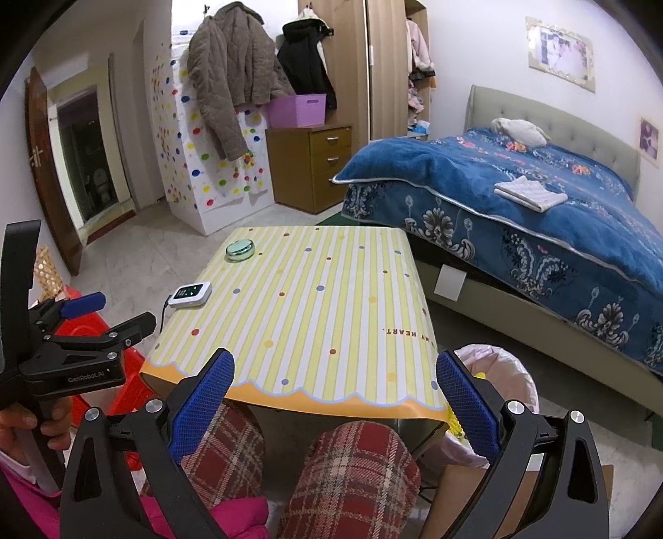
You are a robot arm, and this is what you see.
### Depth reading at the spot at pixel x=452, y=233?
I'd say 25.2 in.

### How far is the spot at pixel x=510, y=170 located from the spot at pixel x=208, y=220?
Around 66.3 in, point to point.

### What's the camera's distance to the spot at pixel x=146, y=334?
About 6.1 in from the camera.

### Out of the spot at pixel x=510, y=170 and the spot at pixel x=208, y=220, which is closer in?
The spot at pixel x=510, y=170 is closer.

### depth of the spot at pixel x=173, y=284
About 46.9 in.

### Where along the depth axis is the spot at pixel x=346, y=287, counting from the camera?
Close to 18.5 in.

